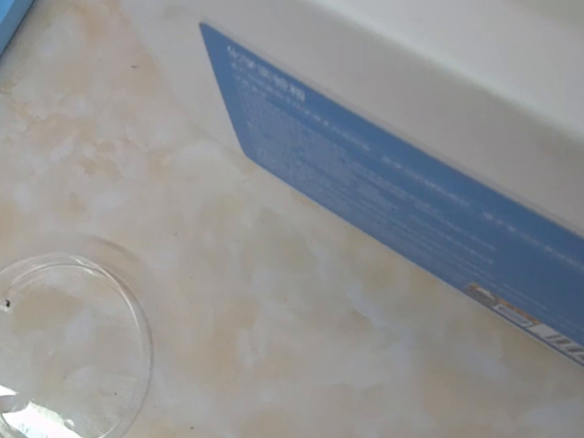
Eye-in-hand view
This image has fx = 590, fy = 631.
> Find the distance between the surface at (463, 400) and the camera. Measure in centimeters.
25.1
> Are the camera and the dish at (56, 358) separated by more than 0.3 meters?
no
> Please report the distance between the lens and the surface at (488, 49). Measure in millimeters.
100
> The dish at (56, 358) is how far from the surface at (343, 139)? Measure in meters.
0.165
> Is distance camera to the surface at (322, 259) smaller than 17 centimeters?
no
